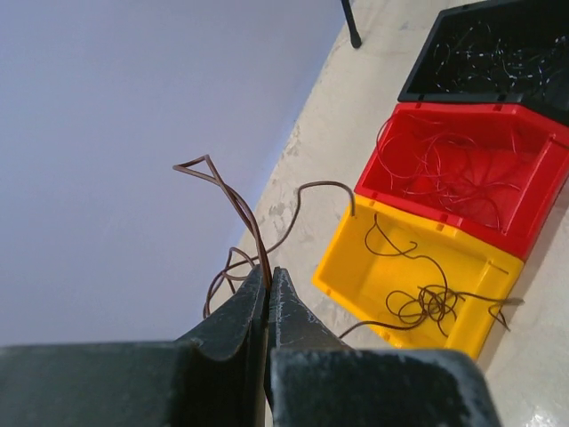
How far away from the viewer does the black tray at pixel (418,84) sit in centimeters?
The black tray at pixel (418,84) sits about 40.7cm away.

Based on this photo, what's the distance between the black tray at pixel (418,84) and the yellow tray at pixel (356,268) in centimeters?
That's roughly 23.3cm.

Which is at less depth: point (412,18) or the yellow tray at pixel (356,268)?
The yellow tray at pixel (356,268) is nearer.

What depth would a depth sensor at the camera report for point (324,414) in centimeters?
It's 3.0cm away.

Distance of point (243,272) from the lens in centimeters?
Its depth is about 68.3cm.

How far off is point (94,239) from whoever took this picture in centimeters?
It's roughly 61.6cm from the lens.

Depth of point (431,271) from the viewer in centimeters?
Roughly 38.7cm from the viewpoint.

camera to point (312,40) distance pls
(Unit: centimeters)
Maybe 72.4cm.

